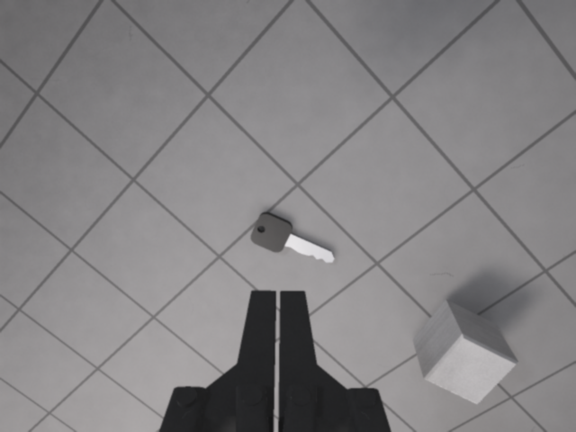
Prompt: What's the range from the camera to the key @ (x=284, y=237)?
Response: About 20.9 cm

Prompt: Depth reading at the point at (x=397, y=304)?
Response: About 22.1 cm

Prompt: nearer the camera? the cube @ (x=463, y=352) or the point at (x=74, y=316)
Response: The cube @ (x=463, y=352)

Prompt: How far is the point at (x=32, y=299) from me, looking through this camera?
Response: About 24.3 cm

